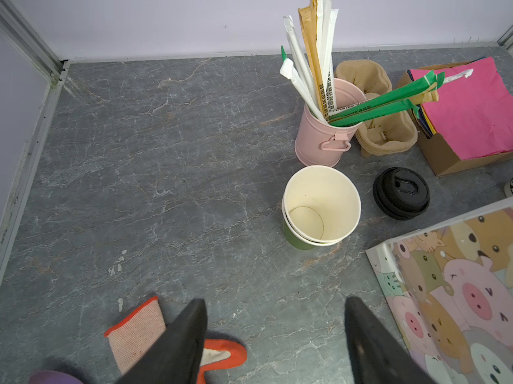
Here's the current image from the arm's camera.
A card covers exactly one half of the image, right or left. Which half must it be if the black lid is showing? Answer: left
Taking the black lid as zero, is the gripper's sideways error toward the camera's right or left? Answer: left
